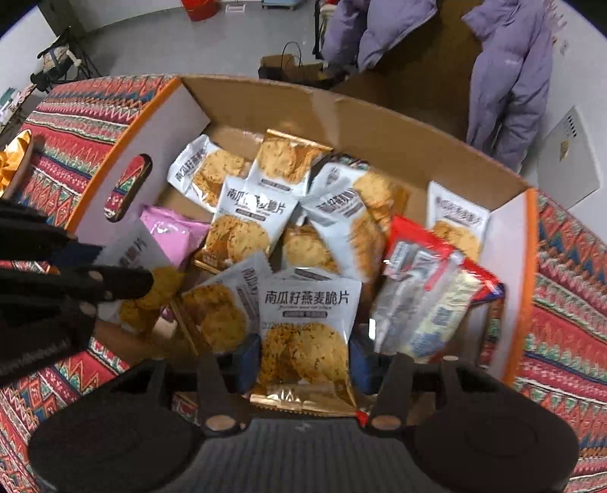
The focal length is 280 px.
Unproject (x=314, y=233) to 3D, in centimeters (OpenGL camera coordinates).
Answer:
(0.7, 3.1, -20.9)

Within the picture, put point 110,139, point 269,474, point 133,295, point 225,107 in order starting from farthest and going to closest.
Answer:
1. point 110,139
2. point 225,107
3. point 133,295
4. point 269,474

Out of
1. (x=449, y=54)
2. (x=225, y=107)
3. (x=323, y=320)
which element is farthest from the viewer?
(x=449, y=54)

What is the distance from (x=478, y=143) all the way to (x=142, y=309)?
3.011 feet

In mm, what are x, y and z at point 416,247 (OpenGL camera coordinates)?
(79, 19, -190)

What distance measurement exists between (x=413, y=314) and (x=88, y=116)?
497 mm

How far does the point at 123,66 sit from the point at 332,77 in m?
1.95

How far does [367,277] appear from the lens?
6.70 inches

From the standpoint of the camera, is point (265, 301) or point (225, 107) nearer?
point (265, 301)

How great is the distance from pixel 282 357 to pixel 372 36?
2.907ft

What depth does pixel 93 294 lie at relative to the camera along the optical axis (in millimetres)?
92

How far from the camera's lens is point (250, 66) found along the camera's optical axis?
131.9cm

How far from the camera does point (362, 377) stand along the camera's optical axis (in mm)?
97

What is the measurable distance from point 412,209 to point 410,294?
3.54 inches

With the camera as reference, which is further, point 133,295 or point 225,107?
point 225,107

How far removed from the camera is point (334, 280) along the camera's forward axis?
0.17 metres

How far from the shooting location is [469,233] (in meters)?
0.21

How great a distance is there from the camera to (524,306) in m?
0.14

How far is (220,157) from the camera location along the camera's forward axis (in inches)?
8.92

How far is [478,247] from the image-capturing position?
0.21 meters

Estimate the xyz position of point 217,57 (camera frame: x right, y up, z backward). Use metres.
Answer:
(-0.573, 1.410, -1.367)

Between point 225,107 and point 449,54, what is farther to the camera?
point 449,54

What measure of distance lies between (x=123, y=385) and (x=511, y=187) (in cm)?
26.9
